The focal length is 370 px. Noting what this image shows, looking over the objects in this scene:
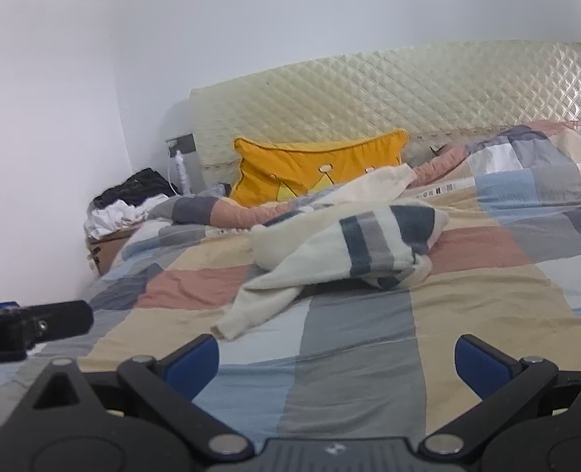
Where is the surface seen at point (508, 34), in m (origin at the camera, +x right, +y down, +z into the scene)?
(0.907, -0.899, 1.205)

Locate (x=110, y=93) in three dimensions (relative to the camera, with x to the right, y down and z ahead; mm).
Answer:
(-1014, -783, 1746)

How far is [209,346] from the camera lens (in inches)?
4.69

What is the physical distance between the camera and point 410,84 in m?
1.307

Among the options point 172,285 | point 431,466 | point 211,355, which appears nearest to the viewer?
point 431,466

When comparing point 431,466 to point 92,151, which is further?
point 92,151

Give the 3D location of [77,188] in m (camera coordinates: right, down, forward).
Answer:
(-1.010, -0.227, 1.505)

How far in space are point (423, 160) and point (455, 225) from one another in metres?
0.638

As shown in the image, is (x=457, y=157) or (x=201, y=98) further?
(x=201, y=98)

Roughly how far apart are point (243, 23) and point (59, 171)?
107.3 cm

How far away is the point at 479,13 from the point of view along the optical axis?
121.5 centimetres

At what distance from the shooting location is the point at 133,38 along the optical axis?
1.653 m

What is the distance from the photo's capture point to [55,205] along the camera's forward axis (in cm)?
136.3

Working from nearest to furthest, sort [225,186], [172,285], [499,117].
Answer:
[172,285] < [499,117] < [225,186]

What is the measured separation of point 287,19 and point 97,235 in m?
1.277

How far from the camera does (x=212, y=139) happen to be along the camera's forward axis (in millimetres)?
1606

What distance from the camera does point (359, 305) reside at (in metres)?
0.566

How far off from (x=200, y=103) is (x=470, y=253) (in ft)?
4.547

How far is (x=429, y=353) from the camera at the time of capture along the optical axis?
41.7 centimetres

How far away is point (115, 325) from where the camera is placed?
0.697 m

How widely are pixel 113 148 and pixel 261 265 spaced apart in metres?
1.451

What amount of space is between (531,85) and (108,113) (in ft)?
6.698

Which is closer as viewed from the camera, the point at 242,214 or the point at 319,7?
the point at 242,214
